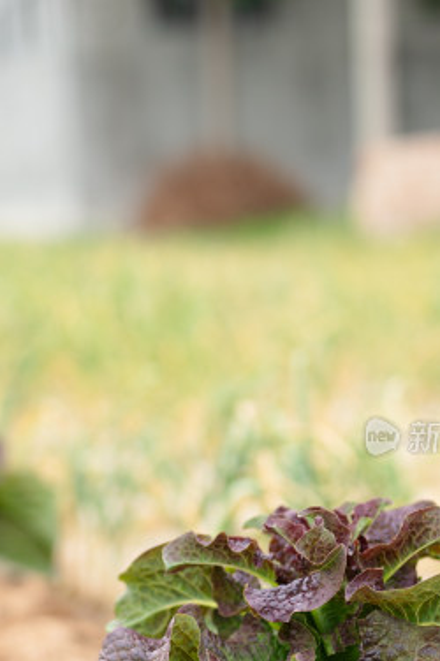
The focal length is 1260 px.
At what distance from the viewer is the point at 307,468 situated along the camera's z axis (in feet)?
7.44

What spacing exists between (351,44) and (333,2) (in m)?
0.63

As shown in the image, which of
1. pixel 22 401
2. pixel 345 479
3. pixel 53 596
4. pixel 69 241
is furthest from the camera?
pixel 69 241

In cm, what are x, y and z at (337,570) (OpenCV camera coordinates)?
(12, 24, 125)

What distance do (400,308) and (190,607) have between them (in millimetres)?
4139

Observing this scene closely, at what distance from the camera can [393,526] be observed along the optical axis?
137 cm

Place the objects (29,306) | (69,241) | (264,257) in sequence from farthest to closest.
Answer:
(69,241) → (264,257) → (29,306)

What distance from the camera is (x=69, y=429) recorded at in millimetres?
3765

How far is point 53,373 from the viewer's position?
4.76 metres

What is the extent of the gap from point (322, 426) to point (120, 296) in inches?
98.9

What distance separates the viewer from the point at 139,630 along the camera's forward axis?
4.50ft

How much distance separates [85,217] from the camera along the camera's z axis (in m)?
16.5

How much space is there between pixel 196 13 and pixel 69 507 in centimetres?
1482

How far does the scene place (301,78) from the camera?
17940 mm

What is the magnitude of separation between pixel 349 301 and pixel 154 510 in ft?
8.83

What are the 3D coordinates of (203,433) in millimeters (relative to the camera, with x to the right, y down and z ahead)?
(-45, 278, 3401)

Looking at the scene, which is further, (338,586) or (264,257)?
(264,257)

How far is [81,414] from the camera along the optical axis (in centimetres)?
407

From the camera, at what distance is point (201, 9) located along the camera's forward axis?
17.3 metres

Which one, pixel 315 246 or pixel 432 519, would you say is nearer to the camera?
pixel 432 519

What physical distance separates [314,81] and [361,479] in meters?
16.2

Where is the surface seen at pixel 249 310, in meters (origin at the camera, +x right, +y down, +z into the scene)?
(0.13, -0.09, 5.81)

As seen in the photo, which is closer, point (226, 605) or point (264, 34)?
point (226, 605)
